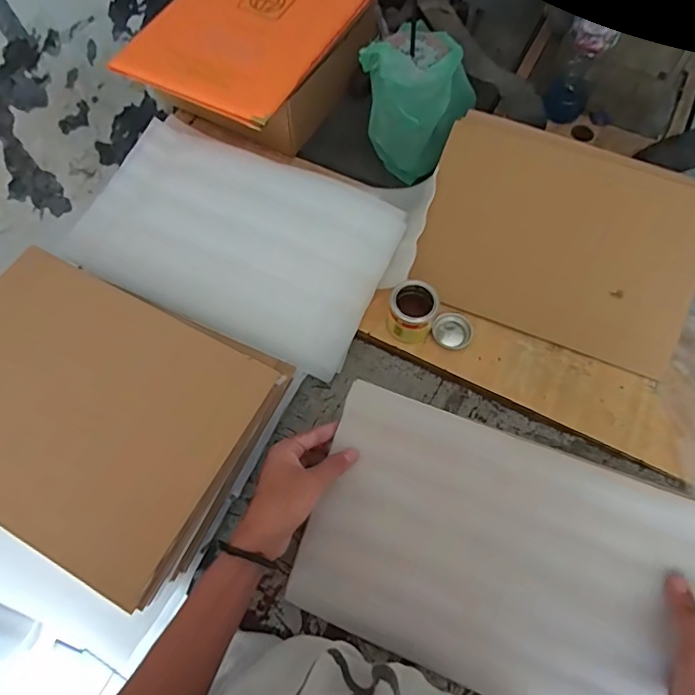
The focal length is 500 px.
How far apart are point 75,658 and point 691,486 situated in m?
1.175

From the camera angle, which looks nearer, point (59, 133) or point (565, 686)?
point (565, 686)

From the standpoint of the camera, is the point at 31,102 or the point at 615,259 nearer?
the point at 615,259

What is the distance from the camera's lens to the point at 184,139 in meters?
0.662

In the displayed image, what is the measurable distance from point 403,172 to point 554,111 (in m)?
0.262

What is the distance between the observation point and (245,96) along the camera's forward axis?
61.9 cm

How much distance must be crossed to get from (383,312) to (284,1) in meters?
0.466

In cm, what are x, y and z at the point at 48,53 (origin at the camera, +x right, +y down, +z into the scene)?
(-59.3, -58.3, 99.4)

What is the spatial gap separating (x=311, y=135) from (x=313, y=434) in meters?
0.490

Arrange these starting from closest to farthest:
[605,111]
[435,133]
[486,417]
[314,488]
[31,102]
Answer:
[314,488] < [486,417] < [435,133] < [605,111] < [31,102]

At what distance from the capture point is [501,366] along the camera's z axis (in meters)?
0.610

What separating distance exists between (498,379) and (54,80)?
1.070 metres

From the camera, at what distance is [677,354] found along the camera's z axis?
61.4cm

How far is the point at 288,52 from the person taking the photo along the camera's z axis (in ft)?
2.129

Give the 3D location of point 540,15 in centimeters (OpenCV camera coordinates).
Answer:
(34.0, -58.4, 88.2)

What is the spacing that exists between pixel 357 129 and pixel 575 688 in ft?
2.502

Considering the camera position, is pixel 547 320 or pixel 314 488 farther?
pixel 547 320

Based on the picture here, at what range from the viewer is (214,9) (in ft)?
2.213

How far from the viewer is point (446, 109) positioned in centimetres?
66.1

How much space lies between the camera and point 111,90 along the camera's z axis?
1.159m

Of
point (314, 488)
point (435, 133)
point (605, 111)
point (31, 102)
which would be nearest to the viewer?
point (314, 488)

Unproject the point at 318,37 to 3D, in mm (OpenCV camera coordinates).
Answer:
(-39, -415, 670)

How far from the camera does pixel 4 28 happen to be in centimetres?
90.5
